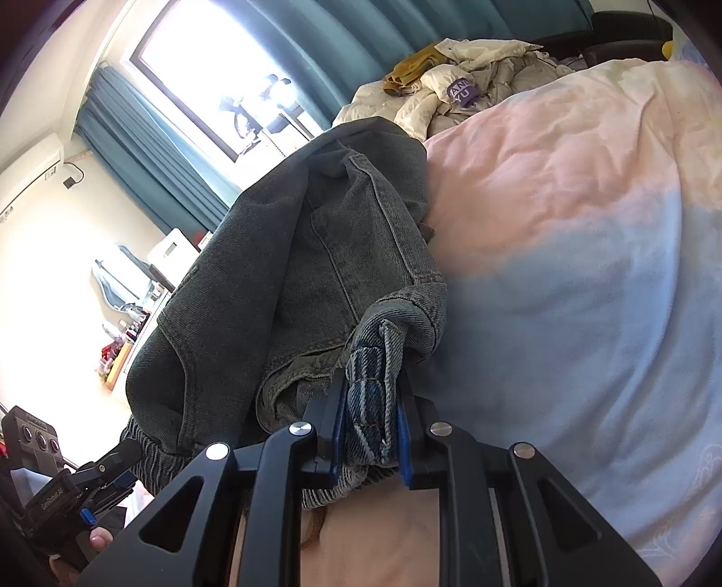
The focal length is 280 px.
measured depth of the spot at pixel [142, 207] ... 142.2 centimetres
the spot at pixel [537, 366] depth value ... 13.3 centimetres
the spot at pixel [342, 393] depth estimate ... 10.0 centimetres
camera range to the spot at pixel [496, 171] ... 24.7 centimetres
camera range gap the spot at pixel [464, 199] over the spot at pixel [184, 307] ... 11.2 centimetres
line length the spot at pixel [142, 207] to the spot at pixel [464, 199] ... 217.1 centimetres
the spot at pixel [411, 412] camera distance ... 8.7 centimetres
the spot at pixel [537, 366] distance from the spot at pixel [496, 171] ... 21.4 centimetres
